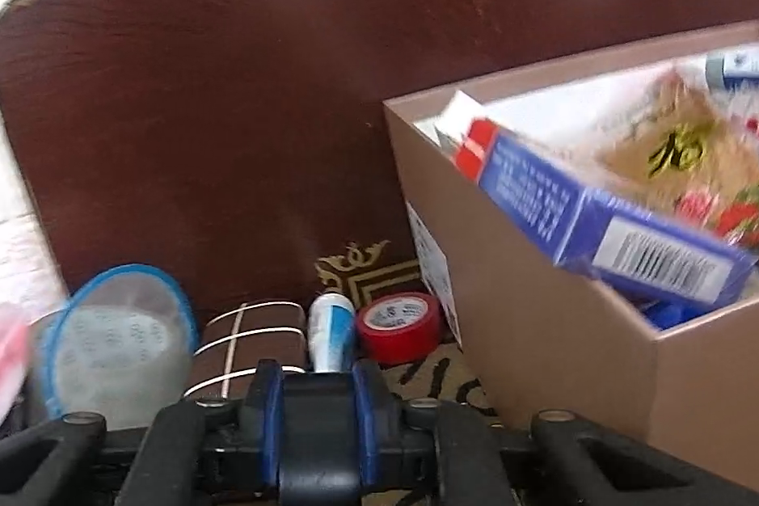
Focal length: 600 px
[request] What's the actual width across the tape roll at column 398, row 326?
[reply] 0.044 m
